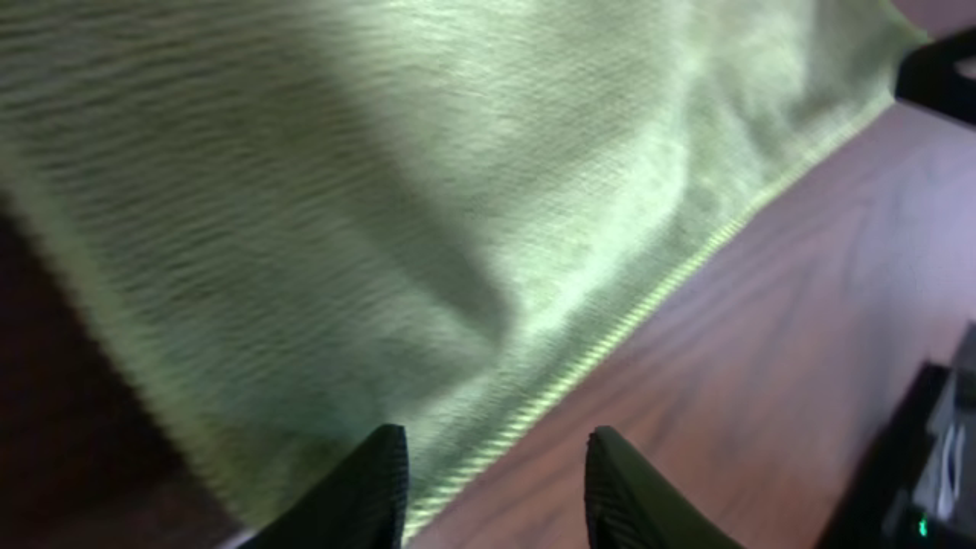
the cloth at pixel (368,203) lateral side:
left
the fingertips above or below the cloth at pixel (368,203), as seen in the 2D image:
below
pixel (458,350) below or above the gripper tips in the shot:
above
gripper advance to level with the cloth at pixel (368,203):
0.6 in
